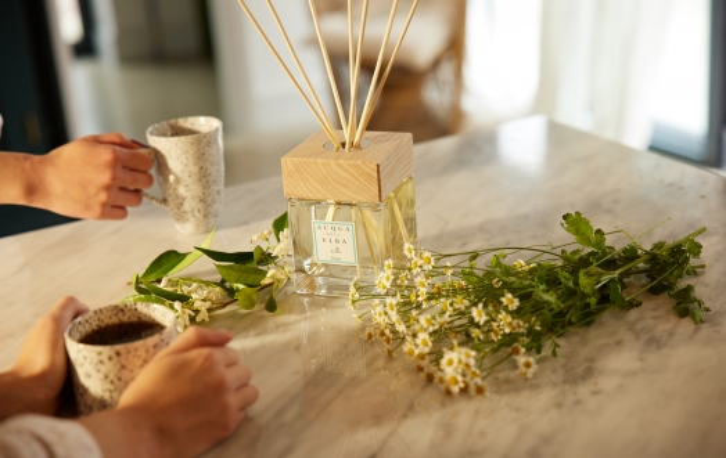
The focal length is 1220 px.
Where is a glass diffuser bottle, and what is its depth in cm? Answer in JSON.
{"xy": [348, 209], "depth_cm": 108.2}
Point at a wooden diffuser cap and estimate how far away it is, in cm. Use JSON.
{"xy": [348, 169], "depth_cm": 105.6}
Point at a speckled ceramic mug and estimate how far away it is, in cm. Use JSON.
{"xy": [189, 170], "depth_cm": 124.2}
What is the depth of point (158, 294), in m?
1.095
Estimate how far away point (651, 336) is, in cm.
103.0
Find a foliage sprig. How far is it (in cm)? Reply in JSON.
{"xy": [516, 298], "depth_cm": 102.3}
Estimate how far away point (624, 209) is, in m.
1.281
